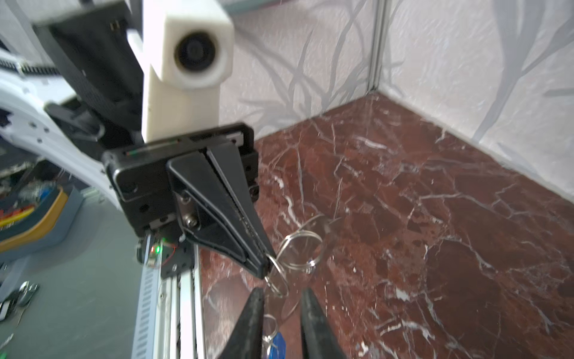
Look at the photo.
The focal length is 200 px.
Q1. Find which of the spot at <400, 239> and the spot at <93, 129> lies farther from the camera.
A1. The spot at <400, 239>.

Q2. is the spot at <294, 73> closer than 440 mm to the camera
A2. No.

Q3. In terms of distance from the camera, does the spot at <73, 37> exceed the spot at <308, 27>?
A3. No.

Q4. Quick one: depth of the spot at <361, 45>? Give it in millimetres.
A4. Approximately 698 mm.

Q5. Report the point-to-point distance between the spot at <294, 73> and the spot at <73, 37>. Give it in millimetres.
A5. Approximately 627 mm.

Q6. From where this photo was taken, how far away is the spot at <486, 87>? Give it in millimetres.
A6. Approximately 470 mm.

